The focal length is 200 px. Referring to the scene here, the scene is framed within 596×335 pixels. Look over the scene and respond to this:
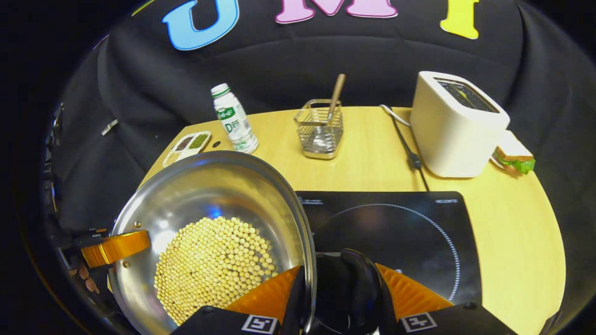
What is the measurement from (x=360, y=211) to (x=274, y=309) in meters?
0.204

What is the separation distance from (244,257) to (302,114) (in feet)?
1.065

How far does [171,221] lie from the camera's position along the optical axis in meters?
0.224

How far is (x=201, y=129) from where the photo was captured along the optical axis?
656mm

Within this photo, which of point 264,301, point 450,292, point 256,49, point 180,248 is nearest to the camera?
point 264,301

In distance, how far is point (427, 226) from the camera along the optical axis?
205 mm

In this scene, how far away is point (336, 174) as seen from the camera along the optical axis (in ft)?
1.220

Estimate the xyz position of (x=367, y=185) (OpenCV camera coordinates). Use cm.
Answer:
(12.3, 3.6, 33.7)

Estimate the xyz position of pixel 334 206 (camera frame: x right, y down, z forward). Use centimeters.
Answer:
(5.0, 6.1, 26.6)

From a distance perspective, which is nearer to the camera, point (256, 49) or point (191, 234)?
point (191, 234)

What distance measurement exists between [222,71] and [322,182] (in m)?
0.599

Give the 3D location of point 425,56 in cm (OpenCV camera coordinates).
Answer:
(38.9, -43.7, 45.3)

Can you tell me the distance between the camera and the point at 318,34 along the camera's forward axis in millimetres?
483

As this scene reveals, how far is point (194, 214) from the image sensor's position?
0.753 ft

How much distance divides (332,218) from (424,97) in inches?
12.51

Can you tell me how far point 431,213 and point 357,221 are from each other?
0.344 feet

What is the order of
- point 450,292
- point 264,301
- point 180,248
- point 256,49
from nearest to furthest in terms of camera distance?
point 264,301, point 450,292, point 180,248, point 256,49

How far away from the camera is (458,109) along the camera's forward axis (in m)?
0.204

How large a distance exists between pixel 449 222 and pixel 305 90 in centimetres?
62.1

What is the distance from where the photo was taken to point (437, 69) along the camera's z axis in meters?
0.478

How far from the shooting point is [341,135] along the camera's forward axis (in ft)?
1.383

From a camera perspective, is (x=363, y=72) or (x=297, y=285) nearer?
(x=297, y=285)

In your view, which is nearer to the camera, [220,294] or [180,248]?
[220,294]
